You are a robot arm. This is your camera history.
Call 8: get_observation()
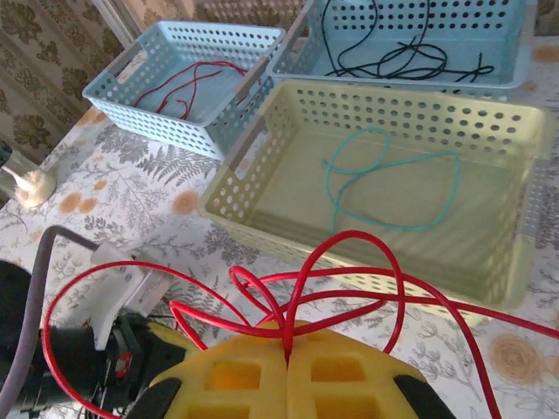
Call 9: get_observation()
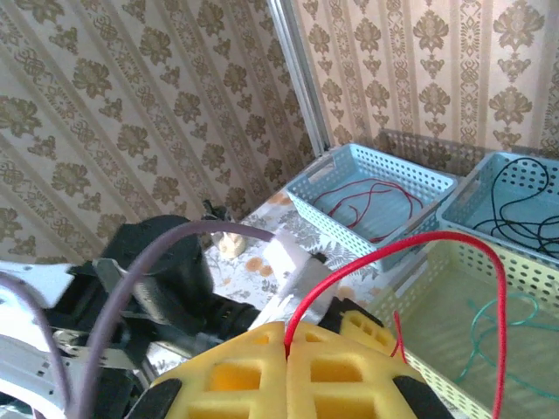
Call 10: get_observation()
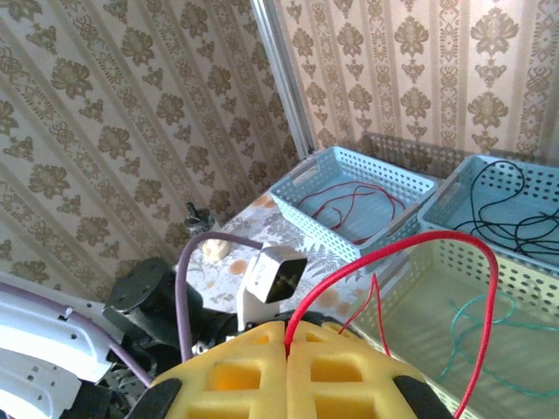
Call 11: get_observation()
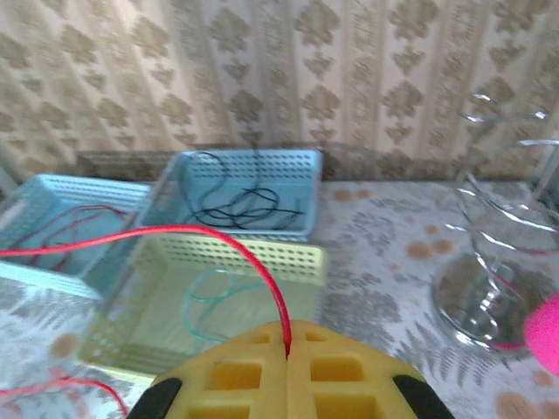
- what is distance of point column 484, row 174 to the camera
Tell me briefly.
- I'd estimate 66.9cm.
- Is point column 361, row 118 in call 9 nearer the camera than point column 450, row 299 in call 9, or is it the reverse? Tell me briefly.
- Going with point column 450, row 299 in call 9.
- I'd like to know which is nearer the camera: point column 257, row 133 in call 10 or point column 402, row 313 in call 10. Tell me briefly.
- Point column 402, row 313 in call 10, by the look of it.
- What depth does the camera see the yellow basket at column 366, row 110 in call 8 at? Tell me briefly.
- 40.8cm, roughly.
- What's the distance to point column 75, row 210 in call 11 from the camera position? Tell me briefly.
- Somewhere near 72.7cm.
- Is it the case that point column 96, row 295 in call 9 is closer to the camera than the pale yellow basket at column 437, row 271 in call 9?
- Yes.
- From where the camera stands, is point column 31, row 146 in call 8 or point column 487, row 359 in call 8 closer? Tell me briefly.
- Closer: point column 487, row 359 in call 8
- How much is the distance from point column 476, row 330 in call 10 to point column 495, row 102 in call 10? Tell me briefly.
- 39.2cm or so.
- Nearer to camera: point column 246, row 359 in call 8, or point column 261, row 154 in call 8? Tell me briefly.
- Point column 246, row 359 in call 8 is closer to the camera.
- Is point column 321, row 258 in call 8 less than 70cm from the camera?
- Yes.
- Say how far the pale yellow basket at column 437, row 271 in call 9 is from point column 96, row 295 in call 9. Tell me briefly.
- That's roughly 48.7cm.
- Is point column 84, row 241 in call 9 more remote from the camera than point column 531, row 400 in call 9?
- Yes.
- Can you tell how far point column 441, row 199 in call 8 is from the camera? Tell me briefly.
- 37.5cm, roughly.
